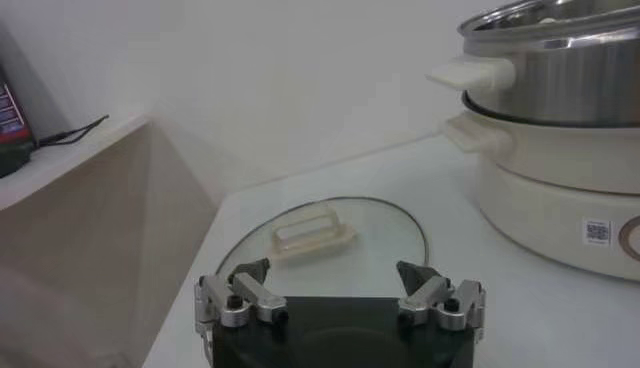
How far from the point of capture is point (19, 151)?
1.526 feet

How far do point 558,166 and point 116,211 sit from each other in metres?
0.78

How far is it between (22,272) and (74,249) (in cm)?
15.3

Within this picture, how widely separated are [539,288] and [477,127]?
158 millimetres

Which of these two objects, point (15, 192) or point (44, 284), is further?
point (44, 284)

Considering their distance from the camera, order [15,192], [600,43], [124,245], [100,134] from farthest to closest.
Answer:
1. [124,245]
2. [100,134]
3. [15,192]
4. [600,43]

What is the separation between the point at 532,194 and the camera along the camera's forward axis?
0.970ft

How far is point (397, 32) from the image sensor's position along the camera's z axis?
561mm

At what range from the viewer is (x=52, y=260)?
75.5cm

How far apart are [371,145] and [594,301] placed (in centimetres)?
43.9

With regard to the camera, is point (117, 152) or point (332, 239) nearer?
point (332, 239)

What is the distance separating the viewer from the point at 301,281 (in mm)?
390

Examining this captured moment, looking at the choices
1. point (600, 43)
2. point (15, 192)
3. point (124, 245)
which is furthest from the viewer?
point (124, 245)

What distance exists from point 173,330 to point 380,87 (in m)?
0.50

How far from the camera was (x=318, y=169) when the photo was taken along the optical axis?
2.175ft

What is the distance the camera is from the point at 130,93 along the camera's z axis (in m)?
0.60

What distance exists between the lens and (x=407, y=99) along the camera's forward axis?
613mm

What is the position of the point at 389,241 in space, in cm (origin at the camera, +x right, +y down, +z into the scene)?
(8.5, 7.0, 41.0)

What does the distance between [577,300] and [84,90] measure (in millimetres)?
782

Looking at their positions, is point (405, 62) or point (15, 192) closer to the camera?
point (15, 192)

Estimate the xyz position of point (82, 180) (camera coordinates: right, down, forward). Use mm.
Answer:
(-494, -10, 673)

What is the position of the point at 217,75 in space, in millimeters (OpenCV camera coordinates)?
(-188, -198, 592)

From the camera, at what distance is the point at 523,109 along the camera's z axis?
0.860 ft
